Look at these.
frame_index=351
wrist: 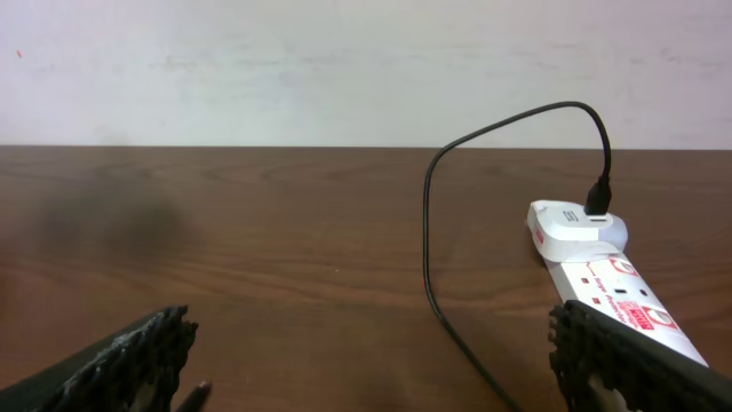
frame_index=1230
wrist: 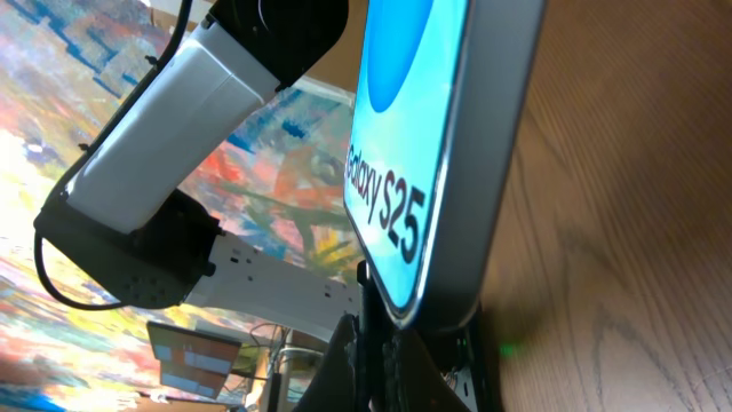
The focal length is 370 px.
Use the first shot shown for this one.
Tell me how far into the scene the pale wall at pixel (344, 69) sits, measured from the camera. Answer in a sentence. It's 56.9 centimetres away.
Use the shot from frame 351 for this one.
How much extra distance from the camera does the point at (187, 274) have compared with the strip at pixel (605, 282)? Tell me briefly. About 9.0 centimetres.
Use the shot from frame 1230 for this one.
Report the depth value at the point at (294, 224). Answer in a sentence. The depth is 121.0 centimetres.
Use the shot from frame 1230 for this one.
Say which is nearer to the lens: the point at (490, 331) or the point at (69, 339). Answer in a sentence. The point at (490, 331) is nearer the lens.
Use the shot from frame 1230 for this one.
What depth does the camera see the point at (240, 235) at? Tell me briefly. Maybe 125.2 centimetres.
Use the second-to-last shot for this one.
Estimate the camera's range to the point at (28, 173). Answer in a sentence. The point at (28, 173) sits about 64.1 centimetres away.
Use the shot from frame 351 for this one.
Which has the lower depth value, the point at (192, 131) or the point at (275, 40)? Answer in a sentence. The point at (275, 40) is closest.
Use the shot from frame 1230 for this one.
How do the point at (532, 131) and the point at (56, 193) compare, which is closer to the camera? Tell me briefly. The point at (56, 193).
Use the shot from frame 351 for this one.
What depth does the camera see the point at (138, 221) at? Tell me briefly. Close to 47.3 centimetres.
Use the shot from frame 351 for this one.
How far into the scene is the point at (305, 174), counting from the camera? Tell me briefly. Roughly 54.8 centimetres from the viewpoint.
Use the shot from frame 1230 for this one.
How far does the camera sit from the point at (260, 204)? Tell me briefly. Estimated at 113.5 centimetres.
